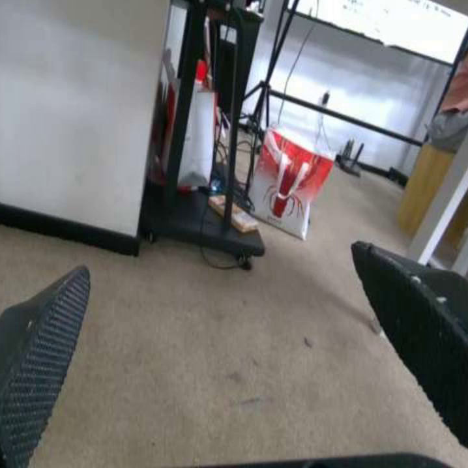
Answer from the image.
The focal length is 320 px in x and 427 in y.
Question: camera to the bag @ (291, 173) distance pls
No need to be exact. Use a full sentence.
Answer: From where the picture was taken, the bag @ (291, 173) is about 1.3 meters away.

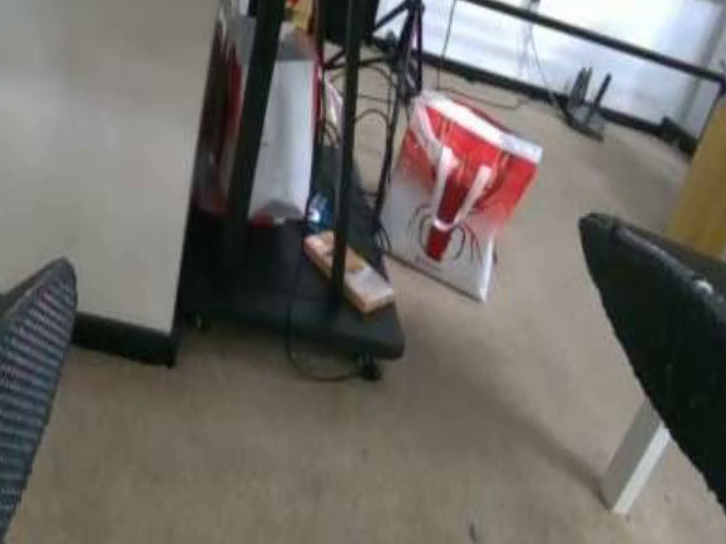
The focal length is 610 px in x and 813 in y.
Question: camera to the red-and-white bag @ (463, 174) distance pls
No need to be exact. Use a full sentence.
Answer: From where the picture was taken, the red-and-white bag @ (463, 174) is about 1.3 meters away.

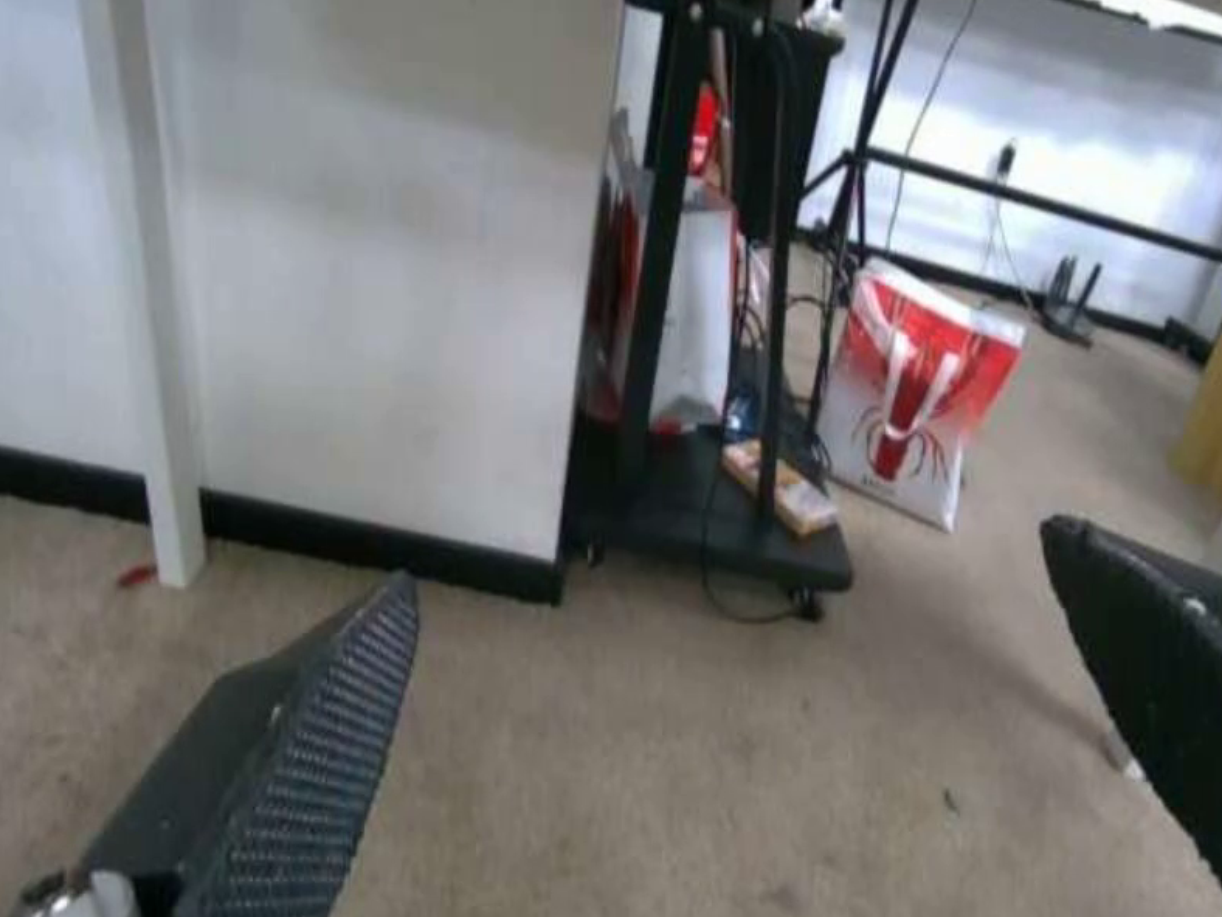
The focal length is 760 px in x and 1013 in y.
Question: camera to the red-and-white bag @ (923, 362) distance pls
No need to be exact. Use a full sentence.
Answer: From where the picture was taken, the red-and-white bag @ (923, 362) is about 1.3 meters away.

